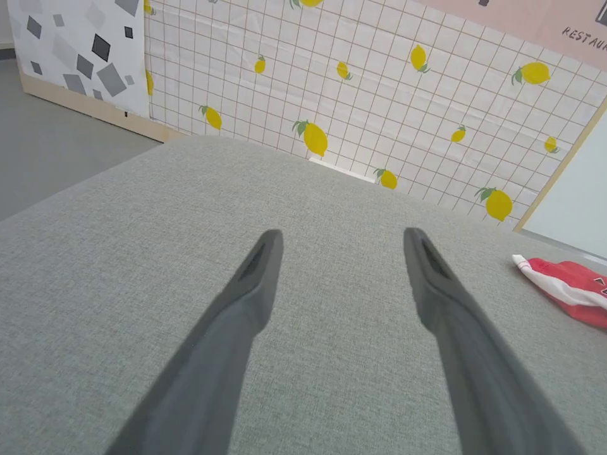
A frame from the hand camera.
- Tell me which of the spot at pixel (583, 156) and the spot at pixel (117, 365) is more distant from the lens.
- That would be the spot at pixel (583, 156).
- please estimate depth for the spot at pixel (153, 107)
- Around 106.8 centimeters.
- Depth reading at the spot at pixel (79, 382)?
- It's about 17.8 centimeters away.
